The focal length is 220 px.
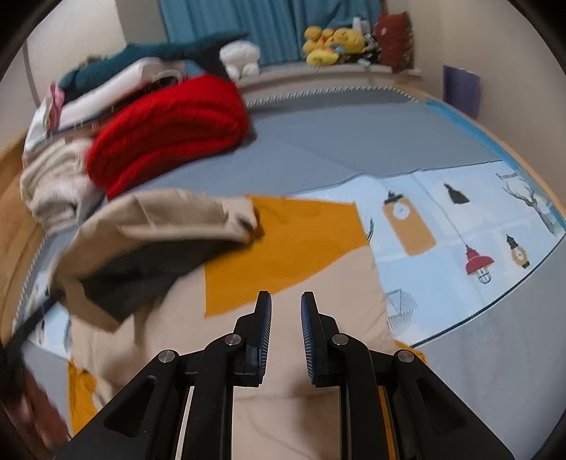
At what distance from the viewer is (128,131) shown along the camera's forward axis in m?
0.440

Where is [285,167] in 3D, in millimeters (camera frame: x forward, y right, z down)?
(486, 5, -167)

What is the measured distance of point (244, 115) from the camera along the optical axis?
1.817 ft

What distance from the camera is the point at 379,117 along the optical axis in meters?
0.617

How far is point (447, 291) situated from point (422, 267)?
5.5 cm

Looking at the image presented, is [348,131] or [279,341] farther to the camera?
[348,131]

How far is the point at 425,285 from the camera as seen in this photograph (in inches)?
9.93

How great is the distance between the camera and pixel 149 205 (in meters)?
0.251

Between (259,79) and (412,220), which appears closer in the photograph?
(412,220)

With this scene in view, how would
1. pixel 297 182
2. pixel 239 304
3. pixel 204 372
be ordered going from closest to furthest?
pixel 204 372
pixel 239 304
pixel 297 182

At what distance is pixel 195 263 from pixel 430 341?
350 millimetres

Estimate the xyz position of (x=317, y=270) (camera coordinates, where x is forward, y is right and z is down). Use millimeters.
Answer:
(274, 44, 39)

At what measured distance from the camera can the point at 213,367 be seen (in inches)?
2.47

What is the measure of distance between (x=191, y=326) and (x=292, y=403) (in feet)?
0.546

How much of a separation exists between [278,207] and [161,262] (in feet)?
0.721

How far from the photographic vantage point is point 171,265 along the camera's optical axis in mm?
309

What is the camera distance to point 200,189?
1.641ft

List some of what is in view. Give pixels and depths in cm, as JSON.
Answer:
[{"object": "printed pale blue sheet", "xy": [460, 241], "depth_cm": 27.8}, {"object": "folded red blanket", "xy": [170, 127], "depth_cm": 48.6}, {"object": "hood", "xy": [159, 219], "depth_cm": 26.6}]
